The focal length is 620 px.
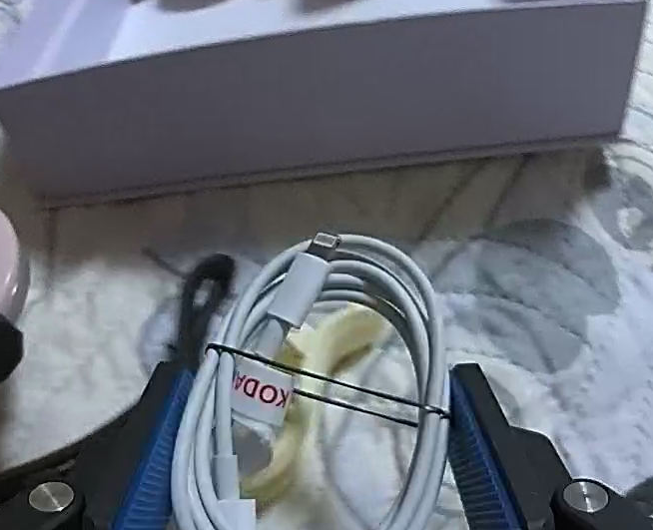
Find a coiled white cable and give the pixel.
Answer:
(321,431)

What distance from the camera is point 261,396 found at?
114 millimetres

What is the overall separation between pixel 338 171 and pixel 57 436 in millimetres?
127

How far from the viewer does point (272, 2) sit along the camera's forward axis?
28.1cm

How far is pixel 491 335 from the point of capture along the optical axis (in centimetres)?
17.9

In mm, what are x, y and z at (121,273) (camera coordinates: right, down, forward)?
(-70, 4, 202)

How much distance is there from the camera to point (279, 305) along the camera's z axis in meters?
0.12

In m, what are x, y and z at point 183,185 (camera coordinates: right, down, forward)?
(-0.052, -0.028, 0.216)

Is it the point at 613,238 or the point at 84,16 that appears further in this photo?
the point at 84,16

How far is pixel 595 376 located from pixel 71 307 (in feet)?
0.55

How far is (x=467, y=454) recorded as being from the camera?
100 mm

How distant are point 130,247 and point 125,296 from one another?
0.02 metres

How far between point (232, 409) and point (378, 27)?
0.11m

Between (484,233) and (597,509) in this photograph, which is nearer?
(597,509)

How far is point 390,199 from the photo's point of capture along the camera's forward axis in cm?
20.7

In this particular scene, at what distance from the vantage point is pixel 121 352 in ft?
0.61

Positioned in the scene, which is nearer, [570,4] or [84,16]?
[570,4]

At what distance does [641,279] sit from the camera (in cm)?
18.8
